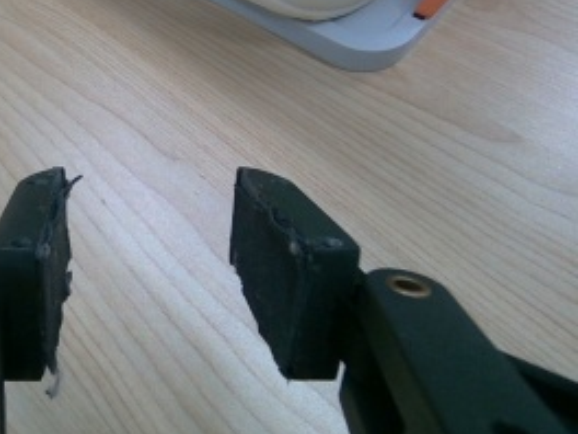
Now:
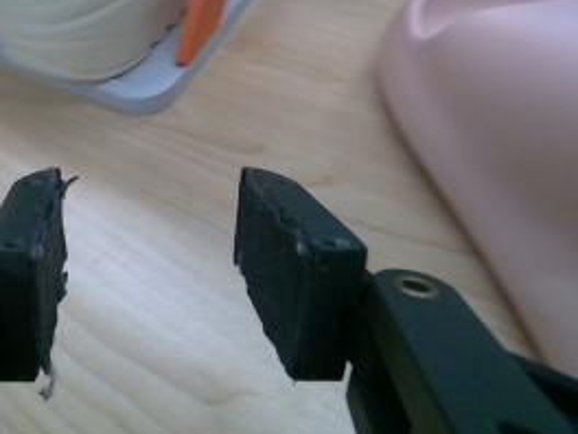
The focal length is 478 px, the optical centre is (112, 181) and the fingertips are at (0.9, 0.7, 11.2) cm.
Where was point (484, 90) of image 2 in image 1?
out of view
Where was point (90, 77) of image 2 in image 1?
[307, 14]
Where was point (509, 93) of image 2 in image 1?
out of view
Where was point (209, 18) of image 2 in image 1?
out of view
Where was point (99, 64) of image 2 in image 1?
out of view
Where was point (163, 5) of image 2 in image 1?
out of view
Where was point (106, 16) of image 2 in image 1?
out of view
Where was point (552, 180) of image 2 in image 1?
out of view
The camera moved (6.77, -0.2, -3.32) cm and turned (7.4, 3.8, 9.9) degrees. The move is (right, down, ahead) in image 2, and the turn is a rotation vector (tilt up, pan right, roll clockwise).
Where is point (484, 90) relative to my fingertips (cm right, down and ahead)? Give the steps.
Match in image 1: out of view, so can't triangulate
Depth ≈ 16.4 cm
Right of the camera = (x − centre x) × depth / focal length = (484 − 112) × 16.4 / 478 = 12.8 cm
Down from the camera = (y − centre y) × depth / focal length = (90 − 181) × 16.4 / 478 = -3.1 cm
From the fingertips = (right, down, depth) − fingertips = (12.8, -3.1, 16.4) − (0.9, 0.7, 11.2) = (11.9, -3.8, 5.2) cm
Between the fingers? no
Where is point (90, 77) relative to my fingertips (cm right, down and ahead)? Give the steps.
Match in image 1: (307, 14)
Lens distortion: small
With the camera's turn undone = (307, 14) rotated by (-7.4, -3.8, -9.9) degrees = (240, 57)
Parallax in x = 240 − 90 = 150 px
Pixels from centre = 240 − 112 = 128 px
Depth = (focal length × move right − pixels from centre × move ahead) / parallax = (478 × 6.77 − 128 × (-3.32)) / 150 = (3236.06 − (-424.96)) / 150 = 3661.02 / 150 = 24.4 cm
Right of the camera = (x − centre x) × depth / focal length = (90 − 112) × 24.4 / 478 = -1.1 cm
Down from the camera = (y − centre y) × depth / focal length = (77 − 181) × 24.4 / 478 = -5.3 cm
From the fingertips = (right, down, depth) − fingertips = (-1.1, -5.3, 24.4) − (0.9, 0.7, 11.2) = (-2.0, -6.0, 13.2) cm
Between the fingers? no
